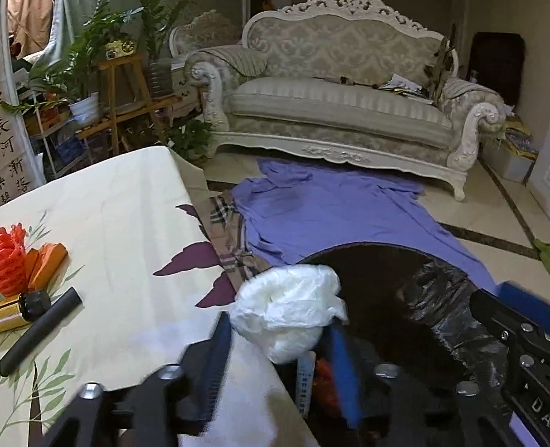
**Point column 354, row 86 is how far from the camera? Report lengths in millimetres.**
About 1424 millimetres.

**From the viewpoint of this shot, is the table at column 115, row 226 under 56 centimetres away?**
Yes.

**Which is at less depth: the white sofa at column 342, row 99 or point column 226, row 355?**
Point column 226, row 355.

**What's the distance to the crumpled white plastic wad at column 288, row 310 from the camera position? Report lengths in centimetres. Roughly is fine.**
About 11 centimetres.

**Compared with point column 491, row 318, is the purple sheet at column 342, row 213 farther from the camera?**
Yes.

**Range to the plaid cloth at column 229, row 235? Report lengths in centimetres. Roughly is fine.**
About 116 centimetres.

